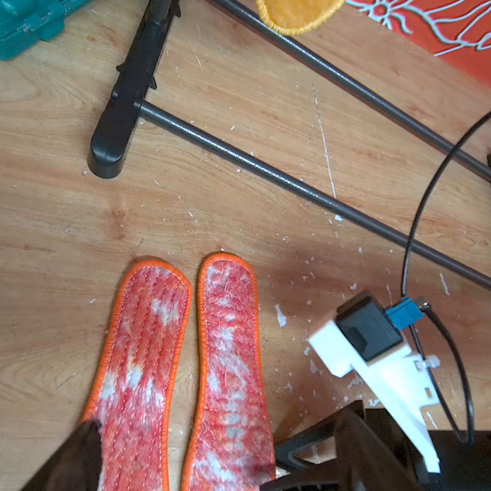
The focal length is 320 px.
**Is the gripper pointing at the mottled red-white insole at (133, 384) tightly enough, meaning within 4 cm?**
No

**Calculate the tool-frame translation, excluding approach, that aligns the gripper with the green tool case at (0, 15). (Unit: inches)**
Left 5.7 in, up 5.0 in

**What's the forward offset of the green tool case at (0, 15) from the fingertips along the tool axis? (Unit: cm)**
20.6 cm

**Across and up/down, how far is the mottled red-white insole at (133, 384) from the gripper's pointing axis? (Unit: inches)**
Left 2.1 in, down 3.6 in

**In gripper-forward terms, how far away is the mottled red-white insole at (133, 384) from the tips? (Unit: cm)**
10.1 cm

